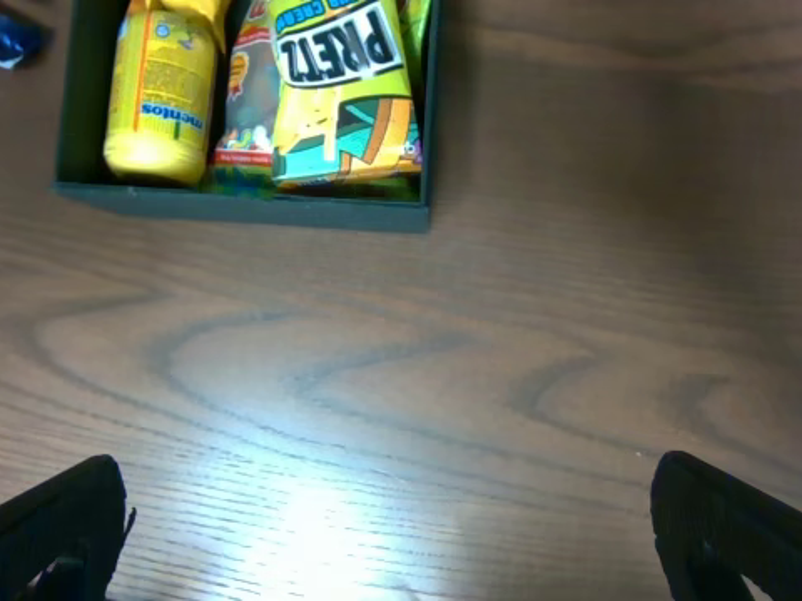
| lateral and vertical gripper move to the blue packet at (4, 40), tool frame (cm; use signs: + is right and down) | [-24, -8] |
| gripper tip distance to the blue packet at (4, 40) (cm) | 40 |
